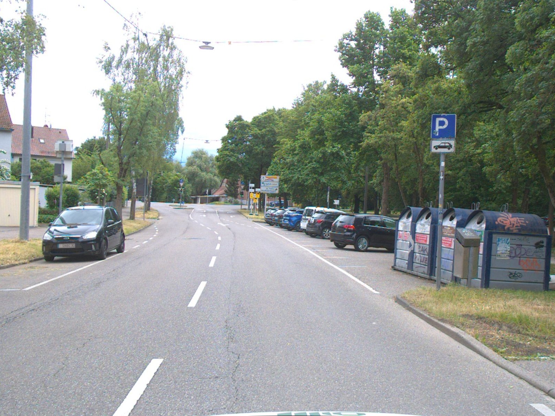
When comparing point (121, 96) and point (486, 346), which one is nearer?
point (486, 346)

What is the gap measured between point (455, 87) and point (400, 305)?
12.5 meters

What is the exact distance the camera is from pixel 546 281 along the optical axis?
13166 mm

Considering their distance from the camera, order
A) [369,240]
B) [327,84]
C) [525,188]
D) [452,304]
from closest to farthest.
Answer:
[452,304] < [369,240] < [525,188] < [327,84]

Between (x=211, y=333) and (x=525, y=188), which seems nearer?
(x=211, y=333)

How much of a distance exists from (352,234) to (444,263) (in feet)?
30.0

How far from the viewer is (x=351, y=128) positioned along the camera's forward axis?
33405 mm

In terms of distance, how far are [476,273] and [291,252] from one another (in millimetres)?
10219

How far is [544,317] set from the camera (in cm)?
706

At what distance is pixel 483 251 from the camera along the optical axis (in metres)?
11.4

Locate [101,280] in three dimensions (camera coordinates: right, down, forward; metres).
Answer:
(-3.87, 1.52, 12.43)

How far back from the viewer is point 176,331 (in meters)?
7.11

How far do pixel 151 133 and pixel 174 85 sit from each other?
6.08 meters

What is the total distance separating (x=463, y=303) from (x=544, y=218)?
463cm

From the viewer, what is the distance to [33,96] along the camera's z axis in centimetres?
2026

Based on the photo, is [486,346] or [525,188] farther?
[525,188]

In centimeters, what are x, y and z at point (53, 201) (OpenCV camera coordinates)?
(-1557, -41, 3938)

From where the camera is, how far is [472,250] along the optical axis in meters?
10.0

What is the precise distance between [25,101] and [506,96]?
638 inches

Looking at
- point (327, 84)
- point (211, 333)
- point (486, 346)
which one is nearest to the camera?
point (486, 346)

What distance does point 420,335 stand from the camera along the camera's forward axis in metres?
6.94

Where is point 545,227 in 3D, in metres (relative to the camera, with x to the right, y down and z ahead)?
(5.54, 0.38, 11.43)

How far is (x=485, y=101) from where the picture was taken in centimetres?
1740
